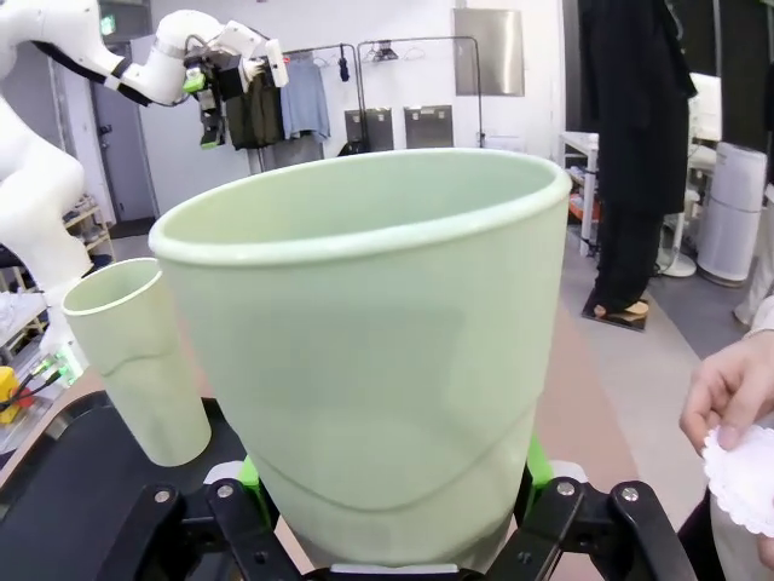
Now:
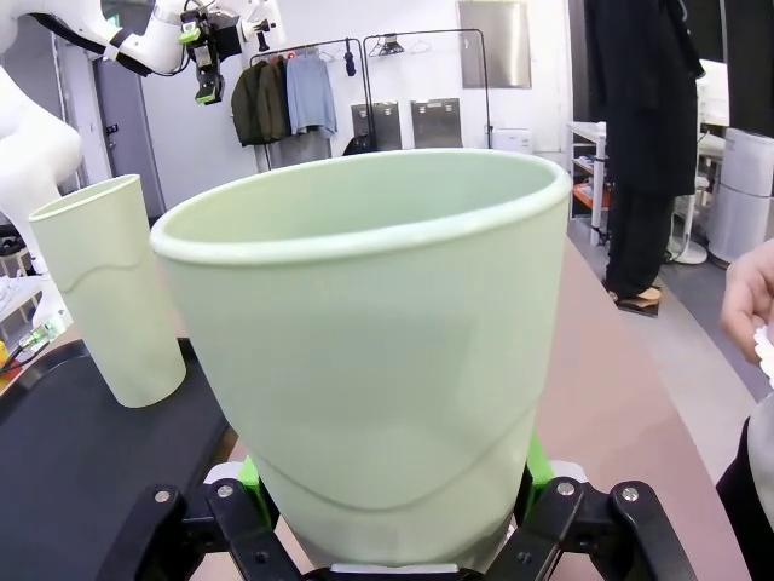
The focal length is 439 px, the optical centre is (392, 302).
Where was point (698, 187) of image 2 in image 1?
[688, 200]
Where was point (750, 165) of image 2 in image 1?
[740, 180]
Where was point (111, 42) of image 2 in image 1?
[113, 73]
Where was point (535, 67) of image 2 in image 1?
[528, 75]
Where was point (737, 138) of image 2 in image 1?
[728, 153]
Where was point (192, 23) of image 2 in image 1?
[196, 69]
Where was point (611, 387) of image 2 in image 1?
[582, 454]
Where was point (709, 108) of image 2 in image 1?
[701, 122]
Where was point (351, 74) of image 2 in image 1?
[344, 79]
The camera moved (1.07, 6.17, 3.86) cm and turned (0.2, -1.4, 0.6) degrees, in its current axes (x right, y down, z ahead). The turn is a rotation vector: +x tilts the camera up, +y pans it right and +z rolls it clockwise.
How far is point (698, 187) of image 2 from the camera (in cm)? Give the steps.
Same point in image 1: (688, 200)
Lens distortion: too large to triangulate
Estimated depth: about 207.9 cm
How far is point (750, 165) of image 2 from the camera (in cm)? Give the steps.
Same point in image 1: (740, 180)
Lens distortion: too large to triangulate
Estimated depth: about 178.9 cm
